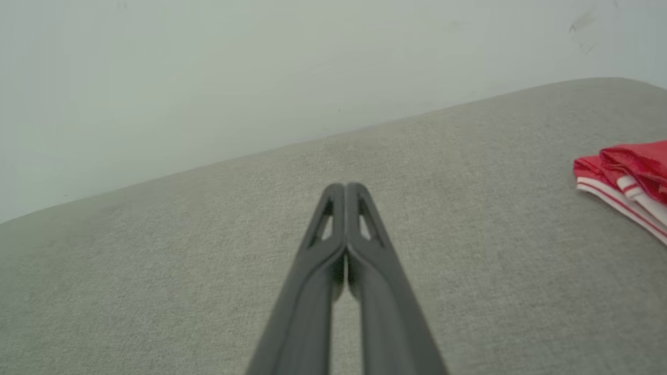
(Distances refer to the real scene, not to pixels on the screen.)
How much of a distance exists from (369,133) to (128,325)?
32.6cm

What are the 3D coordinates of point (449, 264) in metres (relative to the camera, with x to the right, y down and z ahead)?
(0.079, 0.052, 0.243)

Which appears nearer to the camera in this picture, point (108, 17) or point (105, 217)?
point (105, 217)

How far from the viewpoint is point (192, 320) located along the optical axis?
26.5 cm

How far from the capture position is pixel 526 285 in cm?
21.6

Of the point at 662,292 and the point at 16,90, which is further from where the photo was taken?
the point at 16,90

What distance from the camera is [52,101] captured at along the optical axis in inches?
28.05

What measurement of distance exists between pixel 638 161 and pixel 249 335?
10.93 inches

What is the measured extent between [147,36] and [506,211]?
2.156ft

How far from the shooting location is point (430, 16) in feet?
1.909

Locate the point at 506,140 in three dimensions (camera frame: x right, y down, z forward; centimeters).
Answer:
(17.3, -4.8, 35.3)

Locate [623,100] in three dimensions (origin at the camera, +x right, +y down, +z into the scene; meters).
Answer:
(0.317, -0.095, 0.373)

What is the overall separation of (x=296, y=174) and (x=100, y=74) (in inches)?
20.69

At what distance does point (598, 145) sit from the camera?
12.15 inches

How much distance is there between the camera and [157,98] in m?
0.693

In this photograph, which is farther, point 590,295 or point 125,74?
point 125,74

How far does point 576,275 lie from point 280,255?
0.207 meters

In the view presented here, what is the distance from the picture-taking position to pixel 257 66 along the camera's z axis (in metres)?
0.646

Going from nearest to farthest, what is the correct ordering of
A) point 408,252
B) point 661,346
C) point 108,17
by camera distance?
point 661,346, point 408,252, point 108,17

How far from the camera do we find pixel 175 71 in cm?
66.2

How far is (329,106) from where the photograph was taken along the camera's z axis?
0.676 m

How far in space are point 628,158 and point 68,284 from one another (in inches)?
18.97

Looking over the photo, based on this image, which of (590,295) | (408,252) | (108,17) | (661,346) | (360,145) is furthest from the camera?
(108,17)
